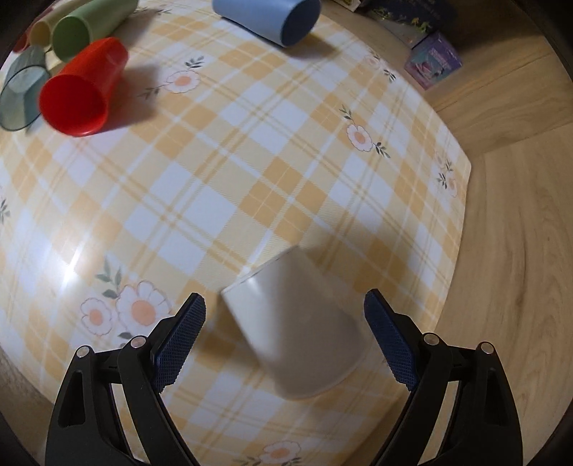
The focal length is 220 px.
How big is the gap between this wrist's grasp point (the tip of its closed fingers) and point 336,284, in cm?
5.1

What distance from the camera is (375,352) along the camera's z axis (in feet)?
0.56

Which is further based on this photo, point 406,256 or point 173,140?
point 406,256

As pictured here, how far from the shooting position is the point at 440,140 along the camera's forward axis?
248 mm

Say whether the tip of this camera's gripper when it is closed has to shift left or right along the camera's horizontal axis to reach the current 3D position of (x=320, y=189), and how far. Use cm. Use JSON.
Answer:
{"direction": "right", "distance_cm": 2.8}

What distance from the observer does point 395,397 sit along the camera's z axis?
17.6cm

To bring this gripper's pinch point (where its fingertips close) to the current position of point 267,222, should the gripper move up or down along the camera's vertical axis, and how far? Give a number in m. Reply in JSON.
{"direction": "up", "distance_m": 0.047}

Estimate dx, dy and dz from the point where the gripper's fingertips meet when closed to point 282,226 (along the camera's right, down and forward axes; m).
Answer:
(-0.001, -0.045, 0.024)

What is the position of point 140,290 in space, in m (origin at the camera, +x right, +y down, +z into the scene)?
(-0.090, 0.033, 0.117)

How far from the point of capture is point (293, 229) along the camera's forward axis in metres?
0.15

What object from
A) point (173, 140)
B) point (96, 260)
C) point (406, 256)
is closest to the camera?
point (96, 260)

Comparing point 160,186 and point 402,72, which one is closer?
point 160,186

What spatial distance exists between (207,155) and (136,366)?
0.436ft

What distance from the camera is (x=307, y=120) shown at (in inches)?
6.69

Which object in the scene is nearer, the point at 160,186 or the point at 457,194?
the point at 160,186

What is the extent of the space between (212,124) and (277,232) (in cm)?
9.4

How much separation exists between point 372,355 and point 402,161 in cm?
19.9

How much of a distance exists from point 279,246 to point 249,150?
0.07 metres

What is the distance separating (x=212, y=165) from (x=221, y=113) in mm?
46

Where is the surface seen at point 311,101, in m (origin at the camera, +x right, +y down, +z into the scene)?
(0.026, -0.125, 0.174)

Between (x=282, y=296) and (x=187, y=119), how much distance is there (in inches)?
5.53

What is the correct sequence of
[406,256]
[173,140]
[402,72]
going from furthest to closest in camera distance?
[402,72] → [406,256] → [173,140]

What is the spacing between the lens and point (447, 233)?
22.3cm

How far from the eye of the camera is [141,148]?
124 millimetres

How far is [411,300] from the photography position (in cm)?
19.0

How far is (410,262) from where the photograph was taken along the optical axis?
0.634 ft

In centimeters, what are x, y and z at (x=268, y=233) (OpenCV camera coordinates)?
(-0.9, -0.3, 14.9)
